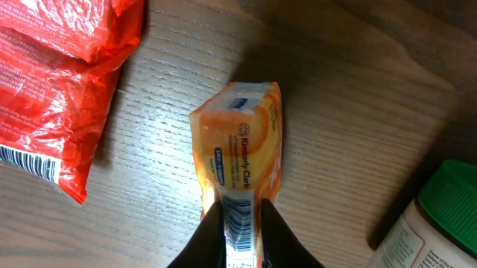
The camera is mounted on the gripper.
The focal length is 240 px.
How far do you have to raise or lower the gripper, in its own frame, to point straight at the red pouch at (57, 88)? Measure in cm. Use signs: + is up. +4.7
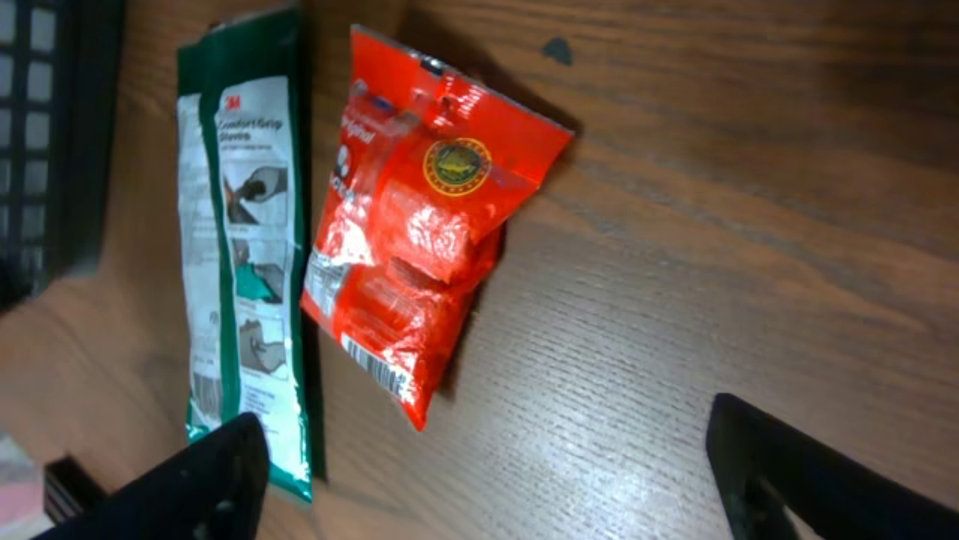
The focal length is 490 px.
How far do you have to raise or lower the gripper, in its own frame, to point straight at the packet at (447, 152)? Measure in cm. Use signs: + is up. +2.9
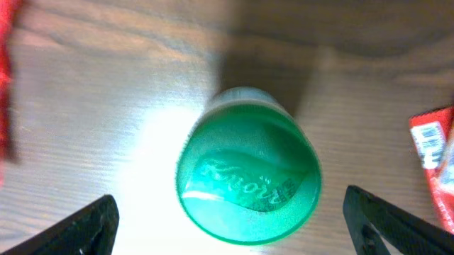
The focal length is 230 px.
How far do you have to raise or lower the gripper, in its own frame, to point straight at the red pouch at (429, 124)? Measure in cm. Positive means up. +0.3
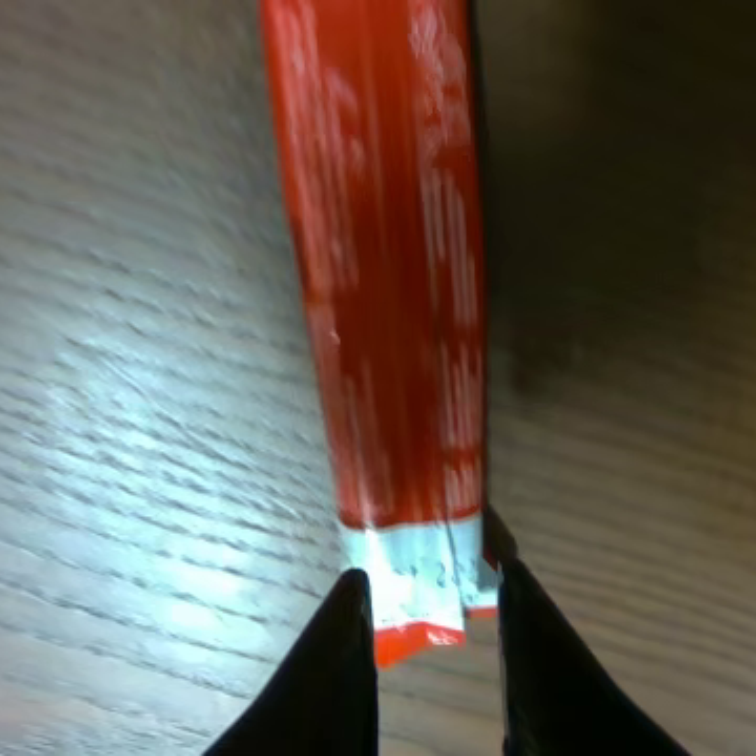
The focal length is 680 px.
How far do you have to raise or lower the gripper, in its own frame, to point straight at the slim red stick packet at (366, 55)? Measure in cm. Positive means up. +7.2
